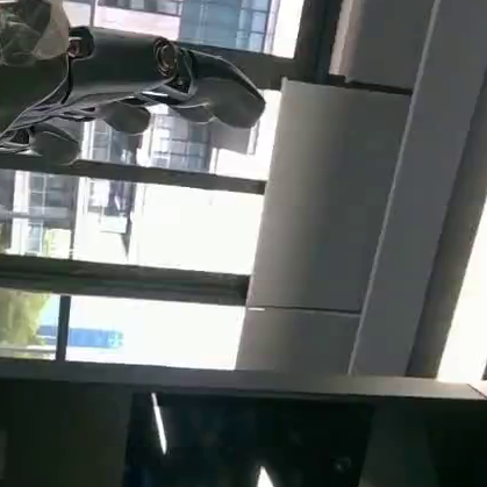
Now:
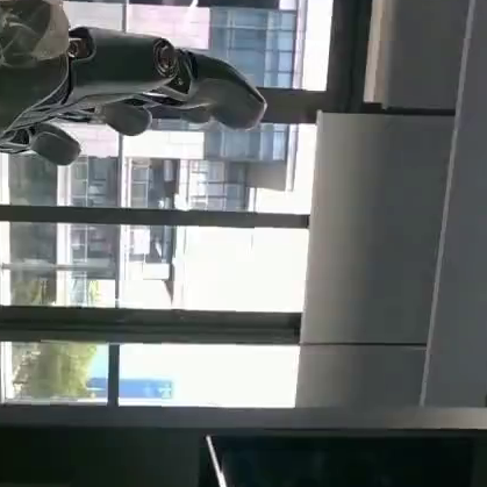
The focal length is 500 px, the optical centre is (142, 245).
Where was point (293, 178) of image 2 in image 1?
[255, 142]
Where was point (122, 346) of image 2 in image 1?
[74, 298]
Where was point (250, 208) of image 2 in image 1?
[211, 169]
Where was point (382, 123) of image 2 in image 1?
[344, 97]
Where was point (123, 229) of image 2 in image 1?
[83, 180]
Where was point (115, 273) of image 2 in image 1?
[72, 224]
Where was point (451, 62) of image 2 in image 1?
[416, 42]
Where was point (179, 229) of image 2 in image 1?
[139, 185]
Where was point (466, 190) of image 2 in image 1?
[414, 169]
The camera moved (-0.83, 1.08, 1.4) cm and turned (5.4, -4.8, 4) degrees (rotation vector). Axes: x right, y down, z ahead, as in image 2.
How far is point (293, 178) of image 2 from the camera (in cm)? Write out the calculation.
Same point in image 1: (255, 142)
Lens distortion: small
Without the rotation = (255, 142) rotated by (-5.4, 4.8, -4) degrees = (292, 180)
Shift in y = 180 − 178 = 2 px, too small to triangulate
Estimated depth ≈ 212.9 cm
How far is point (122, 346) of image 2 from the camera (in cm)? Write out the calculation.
Same point in image 1: (74, 298)
Lens distortion: small
Without the rotation = (74, 298) rotated by (-5.4, 4.8, -4) degrees = (121, 349)
Shift in y = 349 − 346 = 3 px, too small to triangulate
Estimated depth ≈ 234.4 cm
